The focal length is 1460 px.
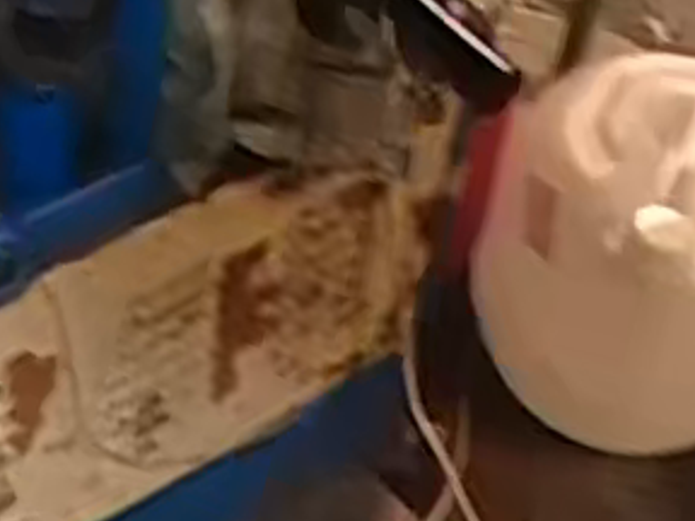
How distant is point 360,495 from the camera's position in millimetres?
1405

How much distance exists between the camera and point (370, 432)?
1405 mm

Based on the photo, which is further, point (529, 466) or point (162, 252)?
point (529, 466)

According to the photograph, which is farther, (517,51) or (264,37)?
(517,51)

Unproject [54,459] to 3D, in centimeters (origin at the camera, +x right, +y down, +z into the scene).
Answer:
(-21.0, 14.3, 104.4)

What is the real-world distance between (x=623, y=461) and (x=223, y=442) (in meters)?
0.55

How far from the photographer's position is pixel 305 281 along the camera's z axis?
1116mm

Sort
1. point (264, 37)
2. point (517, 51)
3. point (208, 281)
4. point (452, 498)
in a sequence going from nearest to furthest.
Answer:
point (264, 37)
point (208, 281)
point (452, 498)
point (517, 51)

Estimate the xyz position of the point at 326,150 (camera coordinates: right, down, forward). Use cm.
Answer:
(-1.4, -7.4, 98.5)

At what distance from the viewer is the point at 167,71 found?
0.89 m

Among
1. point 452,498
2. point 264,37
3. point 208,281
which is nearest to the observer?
point 264,37

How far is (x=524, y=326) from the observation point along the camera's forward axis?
1.53 metres

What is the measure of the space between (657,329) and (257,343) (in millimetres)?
458

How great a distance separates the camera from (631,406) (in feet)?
4.98

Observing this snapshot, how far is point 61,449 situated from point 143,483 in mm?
104

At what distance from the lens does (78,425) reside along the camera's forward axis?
3.403ft

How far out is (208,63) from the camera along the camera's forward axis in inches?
35.37

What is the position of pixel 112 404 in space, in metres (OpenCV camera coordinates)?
(-0.168, 0.103, 1.045)

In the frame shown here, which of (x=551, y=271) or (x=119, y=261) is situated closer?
(x=119, y=261)

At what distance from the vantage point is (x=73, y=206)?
0.90m

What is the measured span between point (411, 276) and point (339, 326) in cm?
7.7

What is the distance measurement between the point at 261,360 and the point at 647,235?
409mm

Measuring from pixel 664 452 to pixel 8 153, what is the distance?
885 millimetres
